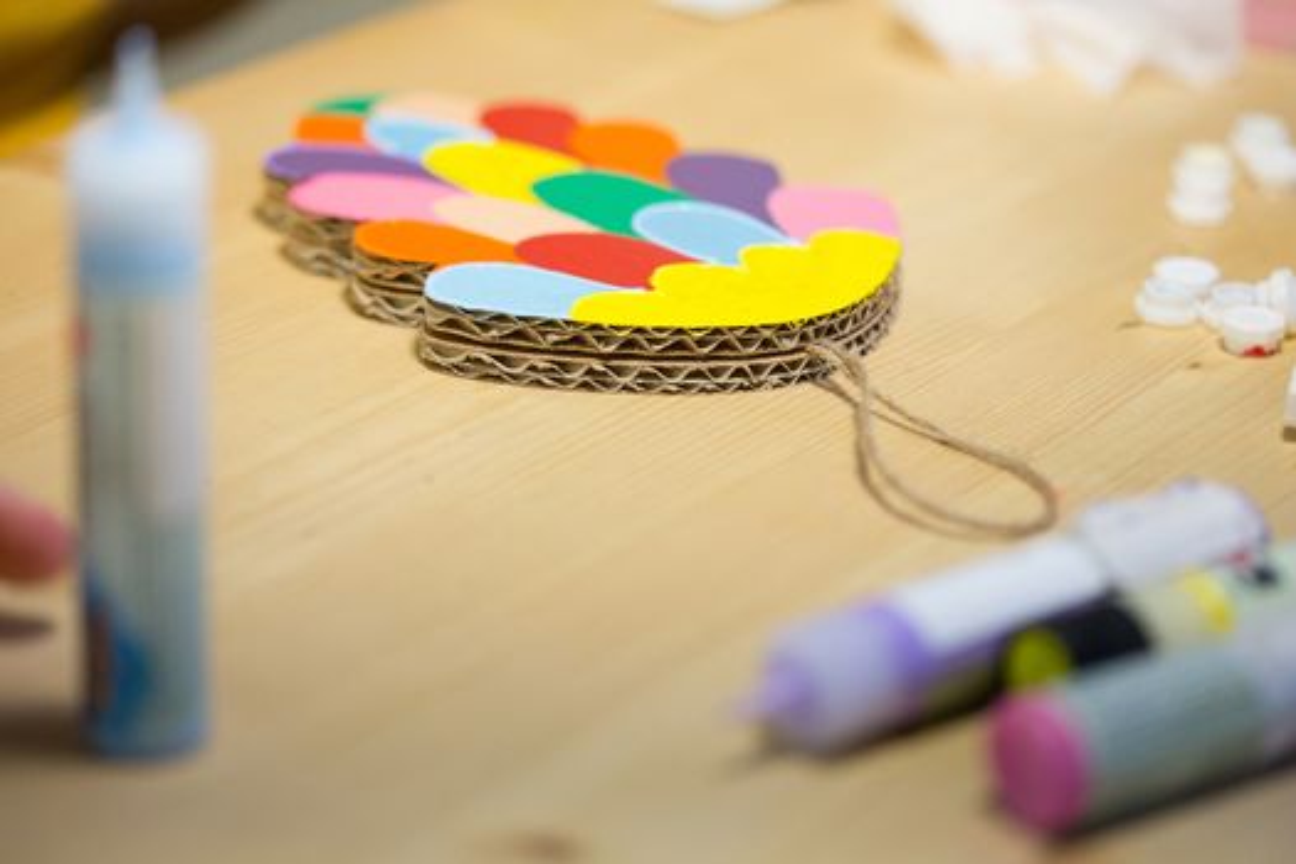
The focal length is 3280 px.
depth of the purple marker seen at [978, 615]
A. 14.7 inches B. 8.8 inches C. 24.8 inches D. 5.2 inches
C
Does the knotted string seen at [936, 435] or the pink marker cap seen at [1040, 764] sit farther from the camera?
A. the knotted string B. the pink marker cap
A
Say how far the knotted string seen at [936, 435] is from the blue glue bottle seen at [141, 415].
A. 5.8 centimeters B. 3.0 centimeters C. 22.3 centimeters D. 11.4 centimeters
C
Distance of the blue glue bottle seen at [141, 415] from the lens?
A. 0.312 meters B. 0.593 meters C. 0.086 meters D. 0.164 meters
B
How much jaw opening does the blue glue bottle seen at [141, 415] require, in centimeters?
2.2 centimeters
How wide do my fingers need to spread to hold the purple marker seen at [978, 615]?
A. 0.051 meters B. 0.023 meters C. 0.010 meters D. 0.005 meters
B
